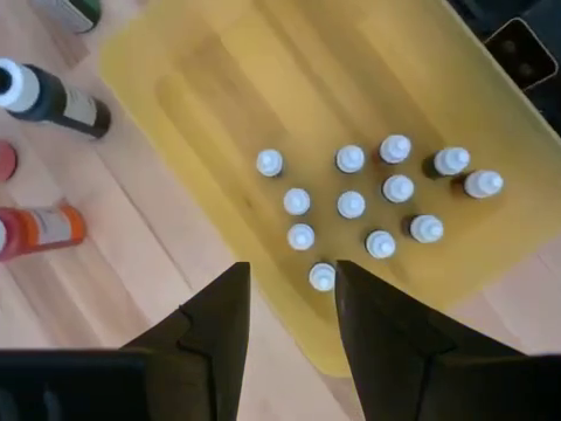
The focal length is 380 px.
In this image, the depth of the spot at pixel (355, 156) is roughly 0.245 meters.
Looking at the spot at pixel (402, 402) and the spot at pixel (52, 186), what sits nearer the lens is the spot at pixel (402, 402).
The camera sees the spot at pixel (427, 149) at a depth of 0.281 meters.
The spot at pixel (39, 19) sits 0.301 meters from the camera.
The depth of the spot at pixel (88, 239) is 0.299 meters.
